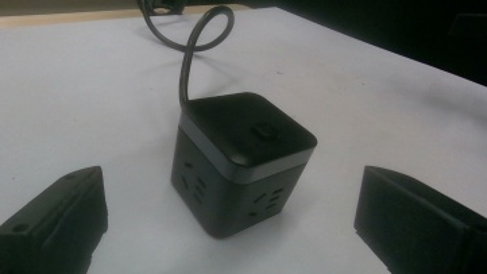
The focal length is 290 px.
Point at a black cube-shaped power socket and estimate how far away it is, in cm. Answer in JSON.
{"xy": [244, 147], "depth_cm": 14.0}
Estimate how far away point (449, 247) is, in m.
0.06
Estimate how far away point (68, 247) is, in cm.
6.9
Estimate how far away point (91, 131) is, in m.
0.22
